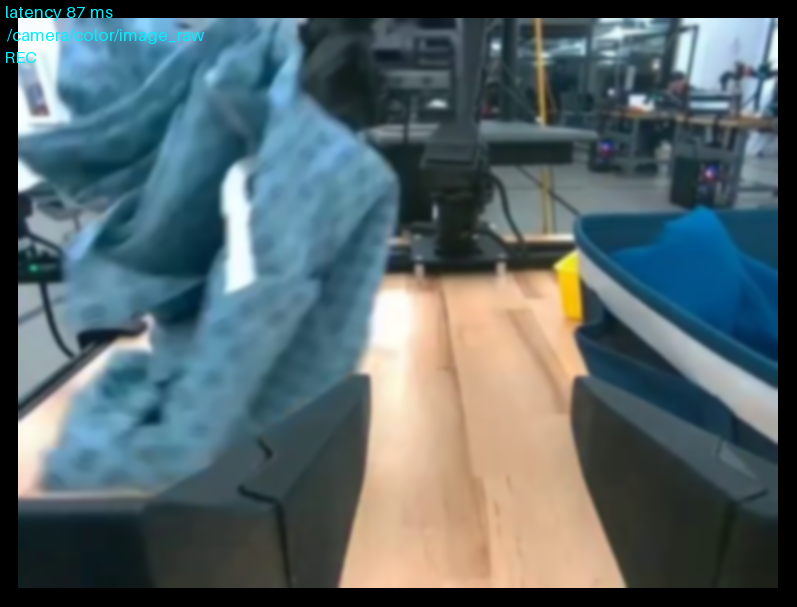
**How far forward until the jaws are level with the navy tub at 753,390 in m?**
0.073 meters.

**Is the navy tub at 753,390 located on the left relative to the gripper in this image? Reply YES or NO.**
NO.

